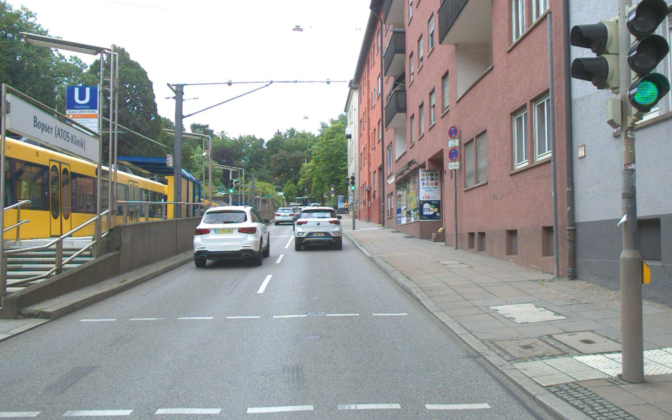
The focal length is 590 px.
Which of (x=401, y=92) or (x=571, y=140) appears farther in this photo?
(x=401, y=92)

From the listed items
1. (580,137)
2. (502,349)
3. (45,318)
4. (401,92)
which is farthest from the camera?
(401,92)

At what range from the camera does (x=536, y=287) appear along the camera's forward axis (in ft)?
32.9

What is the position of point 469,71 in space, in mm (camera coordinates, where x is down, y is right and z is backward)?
(-4207, 4239, -18594)

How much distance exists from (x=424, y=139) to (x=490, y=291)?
14718 millimetres

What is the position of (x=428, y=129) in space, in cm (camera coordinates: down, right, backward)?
(-306, 367, -2328)

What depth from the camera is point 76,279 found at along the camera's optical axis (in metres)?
10.5

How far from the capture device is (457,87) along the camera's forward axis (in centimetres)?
1868

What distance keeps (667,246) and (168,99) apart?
1645 centimetres

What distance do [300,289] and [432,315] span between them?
376cm

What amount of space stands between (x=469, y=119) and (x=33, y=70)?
40.7m

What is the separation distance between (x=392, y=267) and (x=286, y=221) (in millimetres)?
36325

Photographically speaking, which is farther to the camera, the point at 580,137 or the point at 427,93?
the point at 427,93

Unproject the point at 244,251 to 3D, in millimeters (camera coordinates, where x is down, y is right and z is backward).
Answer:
(1028, -2370, -15264)

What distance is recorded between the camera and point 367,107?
47190 millimetres

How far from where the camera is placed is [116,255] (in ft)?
41.7

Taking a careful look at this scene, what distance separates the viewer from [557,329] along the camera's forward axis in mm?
7047

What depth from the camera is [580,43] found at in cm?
505

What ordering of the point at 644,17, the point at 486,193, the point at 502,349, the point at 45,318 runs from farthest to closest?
1. the point at 486,193
2. the point at 45,318
3. the point at 502,349
4. the point at 644,17

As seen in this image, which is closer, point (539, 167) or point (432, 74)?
point (539, 167)

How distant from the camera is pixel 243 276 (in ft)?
46.7

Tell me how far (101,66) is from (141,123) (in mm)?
65152

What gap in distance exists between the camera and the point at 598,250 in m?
9.58
